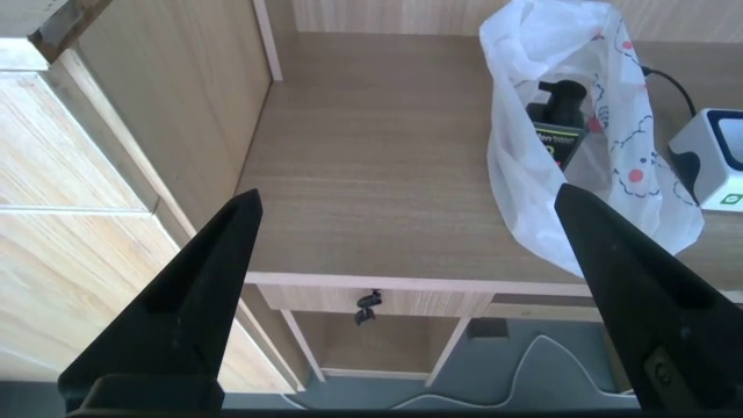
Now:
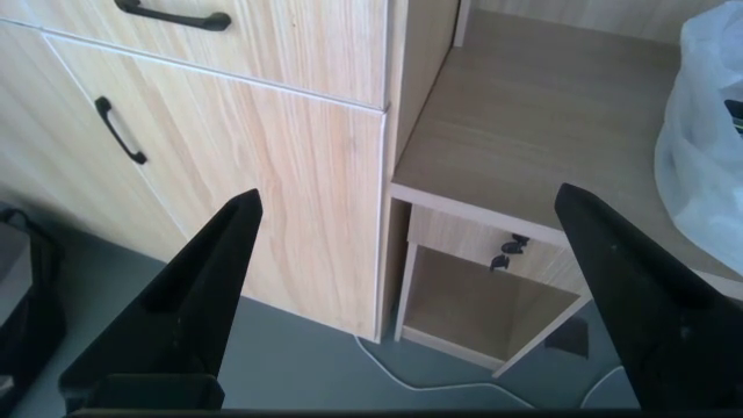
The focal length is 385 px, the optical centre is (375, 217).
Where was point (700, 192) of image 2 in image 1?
[525, 204]
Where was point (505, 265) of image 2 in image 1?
[370, 317]
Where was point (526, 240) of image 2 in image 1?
[379, 292]
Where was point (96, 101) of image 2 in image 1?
out of view
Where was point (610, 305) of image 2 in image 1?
on the gripper
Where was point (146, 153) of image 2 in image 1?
out of view
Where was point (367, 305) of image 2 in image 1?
[267, 370]
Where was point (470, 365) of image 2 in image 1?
[402, 382]
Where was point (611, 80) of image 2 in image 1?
[440, 87]
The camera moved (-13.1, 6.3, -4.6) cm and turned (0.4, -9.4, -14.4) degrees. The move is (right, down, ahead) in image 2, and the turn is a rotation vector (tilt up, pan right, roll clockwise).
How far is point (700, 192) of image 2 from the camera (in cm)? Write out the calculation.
Match in image 1: (525, 204)
Lens distortion: small
Without the rotation = (525, 204) rotated by (-0.4, 9.4, 14.4) degrees = (601, 255)
Disparity in x = 601 - 700 = -99 px
Pixels from centre = 601 - 375 = 226 px
Depth = (focal length * move right - pixels from centre * move ahead) / disparity = (385 * (-13.1) - 226 * (-4.6)) / (-99) = (-5043.5 - (-1039.6)) / (-99) = -4003.9 / (-99) = 40.4 cm
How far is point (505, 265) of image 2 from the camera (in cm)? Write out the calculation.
Match in image 1: (370, 317)
Lens distortion: small
Without the rotation = (370, 317) rotated by (-0.4, 9.4, 14.4) degrees = (408, 324)
Disparity in x = 408 - 505 = -97 px
Pixels from centre = 408 - 375 = 33 px
Depth = (focal length * move right - pixels from centre * move ahead) / disparity = (385 * (-13.1) - 33 * (-4.6)) / (-97) = (-5043.5 - (-151.8)) / (-97) = -4891.7 / (-97) = 50.4 cm
